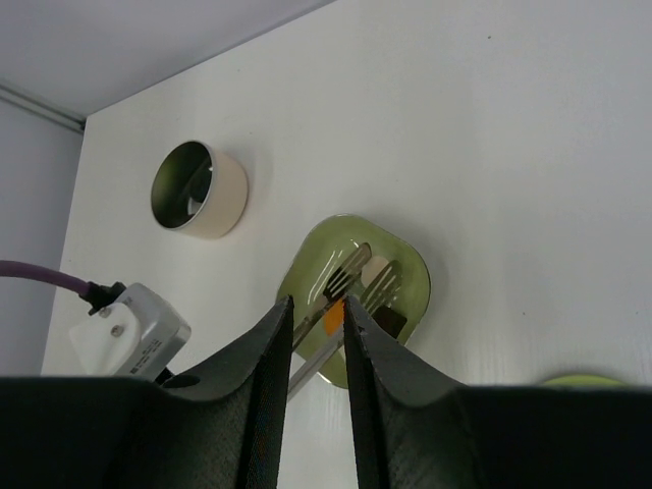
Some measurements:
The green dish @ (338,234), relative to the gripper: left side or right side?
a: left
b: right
b

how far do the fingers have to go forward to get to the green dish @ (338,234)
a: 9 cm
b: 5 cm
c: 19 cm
c

